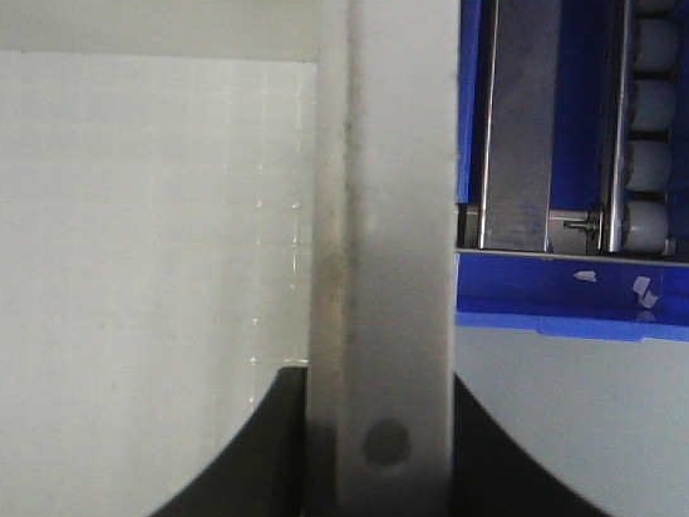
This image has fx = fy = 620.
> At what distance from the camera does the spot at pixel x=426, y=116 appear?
3.2 in
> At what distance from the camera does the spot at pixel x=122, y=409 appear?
11.0 in
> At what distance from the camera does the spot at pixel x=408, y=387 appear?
3.0 in
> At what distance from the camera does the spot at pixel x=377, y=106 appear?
3.2 in
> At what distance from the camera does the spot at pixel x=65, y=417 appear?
11.1 in
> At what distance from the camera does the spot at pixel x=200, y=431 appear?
10.9 in
